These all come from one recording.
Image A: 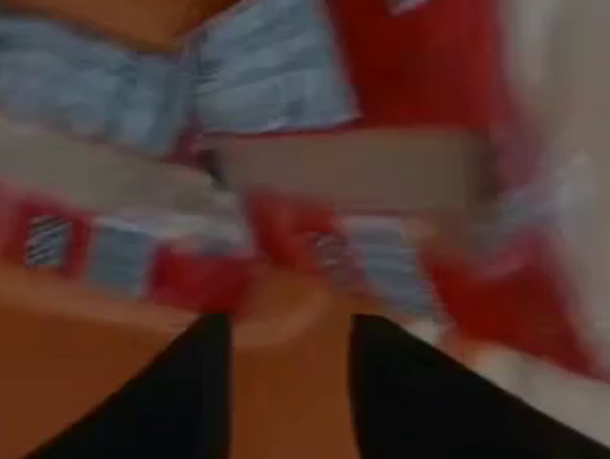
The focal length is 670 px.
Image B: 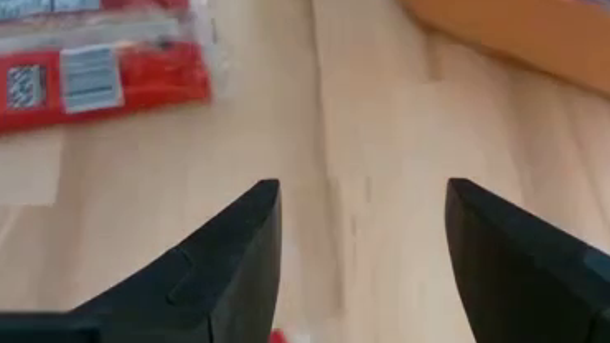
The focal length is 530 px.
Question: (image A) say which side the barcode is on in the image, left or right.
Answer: left

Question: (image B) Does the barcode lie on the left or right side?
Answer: left

